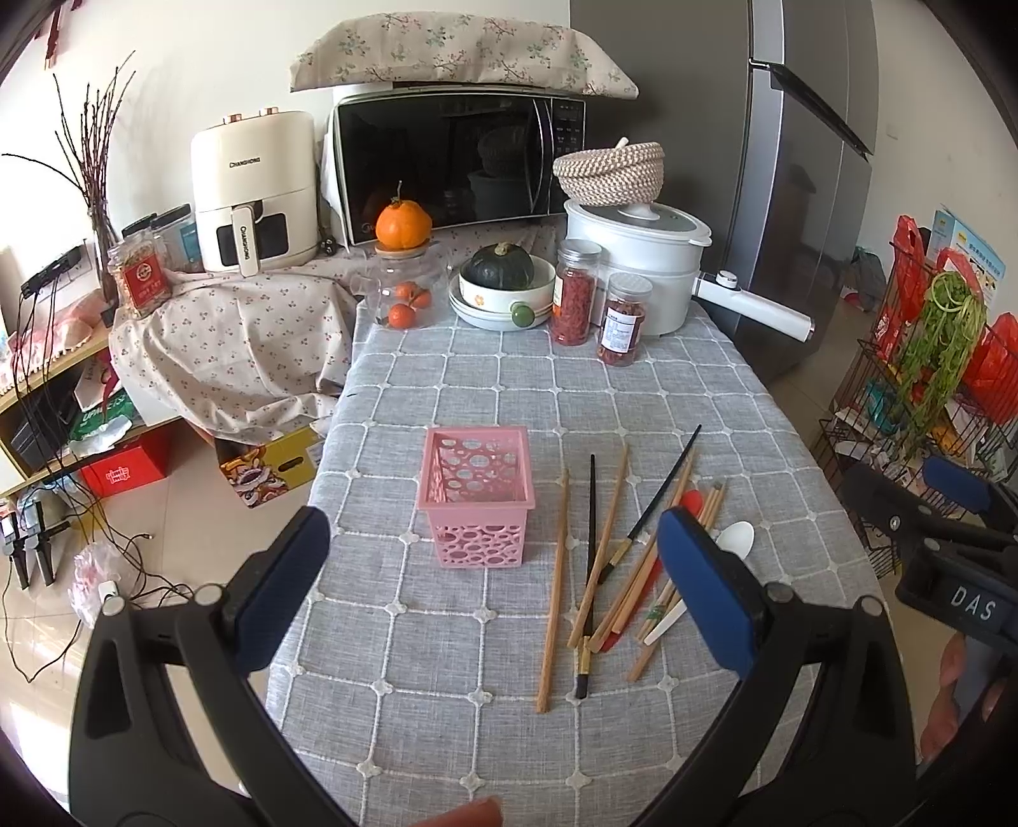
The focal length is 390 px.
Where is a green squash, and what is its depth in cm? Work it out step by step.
Pixel: (503, 265)
Edge pixels: (464, 266), (533, 266)
Size in pixels = 533 − 464 = 69 px
Actual size ≈ 10.3 cm
Distance from the camera = focal length × actual size / size in pixels = 390 × 10.3 / 69 = 58.2 cm
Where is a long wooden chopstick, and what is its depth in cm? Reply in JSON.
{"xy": [564, 515], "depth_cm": 34.3}
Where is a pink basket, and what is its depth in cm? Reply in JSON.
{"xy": [478, 518], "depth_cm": 25.6}
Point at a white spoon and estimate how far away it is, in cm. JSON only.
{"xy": [737, 538], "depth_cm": 30.2}
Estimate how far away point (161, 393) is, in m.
0.517
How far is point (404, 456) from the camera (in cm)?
40.3
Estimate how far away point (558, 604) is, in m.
0.278
